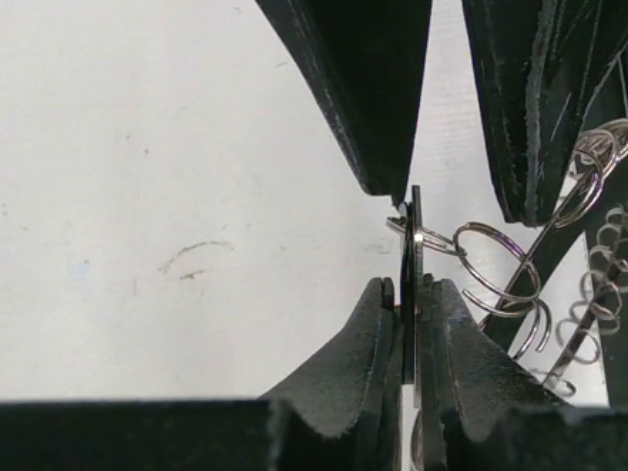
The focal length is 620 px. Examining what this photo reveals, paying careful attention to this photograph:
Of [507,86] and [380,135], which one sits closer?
[507,86]

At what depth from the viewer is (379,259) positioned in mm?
356

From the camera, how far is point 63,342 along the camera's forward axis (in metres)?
0.410

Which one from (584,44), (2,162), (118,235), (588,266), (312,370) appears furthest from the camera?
(2,162)

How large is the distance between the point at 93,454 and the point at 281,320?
336mm

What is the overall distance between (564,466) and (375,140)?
0.119 m

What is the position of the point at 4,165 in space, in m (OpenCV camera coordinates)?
(-0.198, -0.046, 0.443)

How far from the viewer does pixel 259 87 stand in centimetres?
39.6

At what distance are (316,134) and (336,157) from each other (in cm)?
2.0

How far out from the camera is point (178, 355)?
0.386 m

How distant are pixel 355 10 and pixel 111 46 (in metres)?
0.342

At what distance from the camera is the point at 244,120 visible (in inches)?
15.57

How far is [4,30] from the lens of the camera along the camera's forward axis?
0.460m

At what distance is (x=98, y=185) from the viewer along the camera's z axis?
0.419m

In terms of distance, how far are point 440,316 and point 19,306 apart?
1.228 ft

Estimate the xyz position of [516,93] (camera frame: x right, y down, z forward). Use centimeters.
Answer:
(3.6, -2.6, 10.6)

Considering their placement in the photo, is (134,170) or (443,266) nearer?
(443,266)

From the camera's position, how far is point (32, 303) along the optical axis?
1.380 feet

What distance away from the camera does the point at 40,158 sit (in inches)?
17.15

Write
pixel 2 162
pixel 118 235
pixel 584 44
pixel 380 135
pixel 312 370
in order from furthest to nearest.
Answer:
pixel 2 162, pixel 118 235, pixel 380 135, pixel 584 44, pixel 312 370

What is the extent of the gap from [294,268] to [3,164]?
0.698 ft

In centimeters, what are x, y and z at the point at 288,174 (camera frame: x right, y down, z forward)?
(-1.4, -3.7, 38.1)

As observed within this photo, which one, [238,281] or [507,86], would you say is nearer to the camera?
[507,86]
